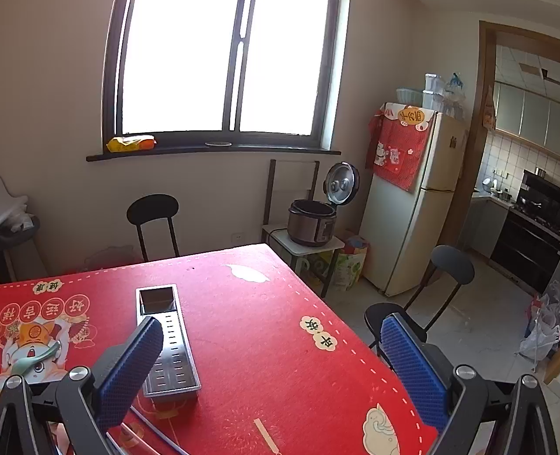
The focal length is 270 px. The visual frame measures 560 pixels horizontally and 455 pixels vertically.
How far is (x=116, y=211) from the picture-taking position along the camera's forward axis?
4.038ft

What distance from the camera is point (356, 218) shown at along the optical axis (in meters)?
2.159

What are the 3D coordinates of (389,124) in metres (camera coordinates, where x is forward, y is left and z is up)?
(1.696, -0.776, 0.735)

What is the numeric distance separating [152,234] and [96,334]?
1.017m

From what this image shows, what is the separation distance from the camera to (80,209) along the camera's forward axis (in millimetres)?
1110

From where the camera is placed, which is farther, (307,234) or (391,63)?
(391,63)

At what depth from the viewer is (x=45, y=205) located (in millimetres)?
987

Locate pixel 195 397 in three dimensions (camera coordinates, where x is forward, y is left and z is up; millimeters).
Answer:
(378, 143, -289)

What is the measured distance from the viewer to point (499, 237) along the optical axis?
2.491 meters

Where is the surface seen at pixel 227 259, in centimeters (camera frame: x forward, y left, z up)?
(79.1, 15.7, -9.4)

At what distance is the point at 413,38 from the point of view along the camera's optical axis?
1.704 m

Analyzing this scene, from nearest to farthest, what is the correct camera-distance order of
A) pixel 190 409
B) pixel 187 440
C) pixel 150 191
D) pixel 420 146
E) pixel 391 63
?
pixel 187 440 → pixel 190 409 → pixel 150 191 → pixel 420 146 → pixel 391 63

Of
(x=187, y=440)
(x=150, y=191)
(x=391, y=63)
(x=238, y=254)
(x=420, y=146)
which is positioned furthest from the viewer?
(x=391, y=63)

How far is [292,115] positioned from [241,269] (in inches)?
52.06

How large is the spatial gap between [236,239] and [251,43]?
125.3 cm

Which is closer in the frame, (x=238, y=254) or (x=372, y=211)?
(x=238, y=254)

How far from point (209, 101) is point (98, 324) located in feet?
4.309

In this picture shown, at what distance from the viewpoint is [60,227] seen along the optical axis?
1.071 meters

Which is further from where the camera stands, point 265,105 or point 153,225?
point 265,105

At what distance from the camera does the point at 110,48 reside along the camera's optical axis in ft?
3.019

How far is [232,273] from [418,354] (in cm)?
68.0

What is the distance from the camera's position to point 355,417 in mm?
375

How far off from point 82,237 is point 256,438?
135.4 centimetres
